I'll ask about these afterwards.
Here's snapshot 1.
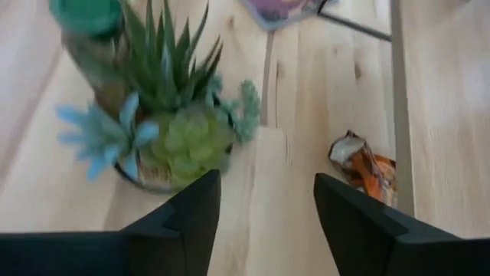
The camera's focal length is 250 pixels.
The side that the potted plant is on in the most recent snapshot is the left.
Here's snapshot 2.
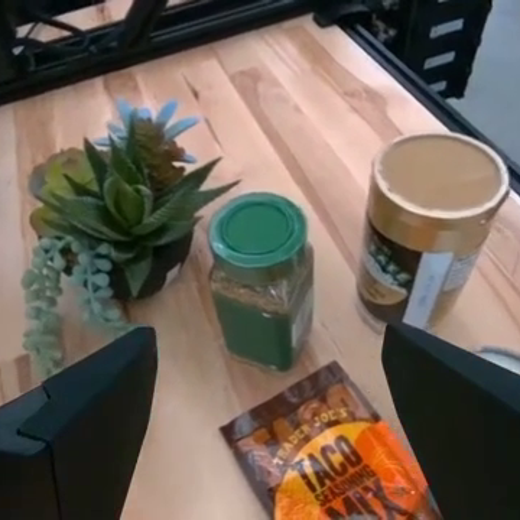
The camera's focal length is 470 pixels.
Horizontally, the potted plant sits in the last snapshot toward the left.
